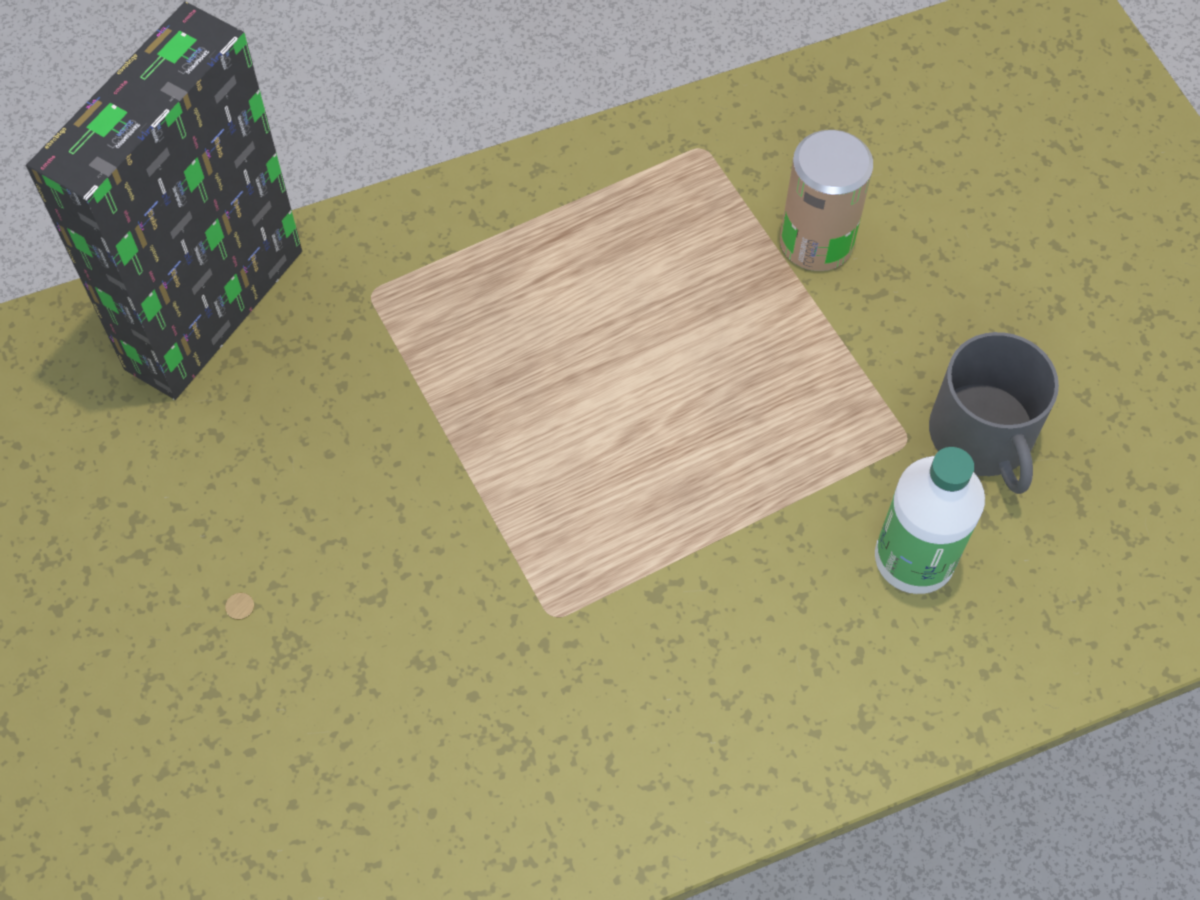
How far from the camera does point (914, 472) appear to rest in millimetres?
1270

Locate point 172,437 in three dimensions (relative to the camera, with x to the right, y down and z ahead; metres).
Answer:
(-0.357, -0.010, 1.424)

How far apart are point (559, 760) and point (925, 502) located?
13.30 inches

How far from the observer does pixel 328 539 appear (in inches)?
54.38

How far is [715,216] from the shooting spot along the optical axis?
152.9cm

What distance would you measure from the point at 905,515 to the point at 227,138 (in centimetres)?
58.9

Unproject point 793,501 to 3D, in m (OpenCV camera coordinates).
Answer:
(0.159, 0.042, 1.399)

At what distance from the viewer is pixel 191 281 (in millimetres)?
1365

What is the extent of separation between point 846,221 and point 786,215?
5.7 cm

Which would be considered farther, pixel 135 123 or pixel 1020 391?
pixel 1020 391

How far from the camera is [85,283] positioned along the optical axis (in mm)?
1328

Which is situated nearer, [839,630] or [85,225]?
[85,225]

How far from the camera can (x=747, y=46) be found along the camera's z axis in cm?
256.7

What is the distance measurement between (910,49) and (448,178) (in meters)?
0.46

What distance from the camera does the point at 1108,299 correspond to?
4.892 ft

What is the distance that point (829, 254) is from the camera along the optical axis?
147.6 cm

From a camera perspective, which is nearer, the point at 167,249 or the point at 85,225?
the point at 85,225

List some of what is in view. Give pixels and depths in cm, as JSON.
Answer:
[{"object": "box", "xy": [172, 198], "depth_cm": 128.0}, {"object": "coin", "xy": [239, 606], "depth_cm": 135.2}]
